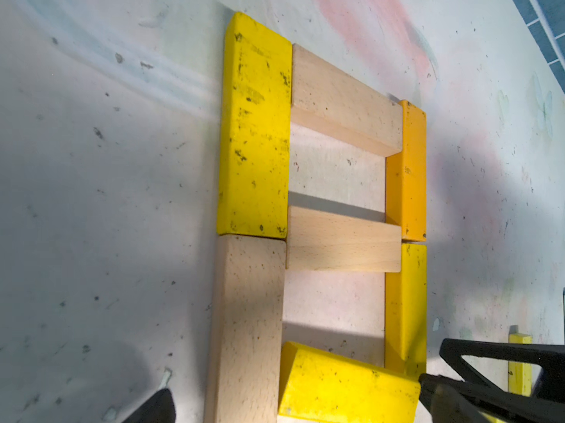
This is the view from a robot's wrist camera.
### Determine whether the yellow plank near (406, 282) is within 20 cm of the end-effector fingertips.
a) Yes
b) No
a

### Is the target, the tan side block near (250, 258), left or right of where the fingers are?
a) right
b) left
b

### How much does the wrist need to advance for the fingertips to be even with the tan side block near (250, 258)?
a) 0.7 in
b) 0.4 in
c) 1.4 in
c

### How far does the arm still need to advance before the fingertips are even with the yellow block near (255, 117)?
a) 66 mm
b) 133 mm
a

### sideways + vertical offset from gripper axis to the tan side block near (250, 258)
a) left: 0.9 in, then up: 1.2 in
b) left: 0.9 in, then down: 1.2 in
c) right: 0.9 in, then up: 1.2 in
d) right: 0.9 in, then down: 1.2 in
a

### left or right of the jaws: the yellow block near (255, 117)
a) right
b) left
b

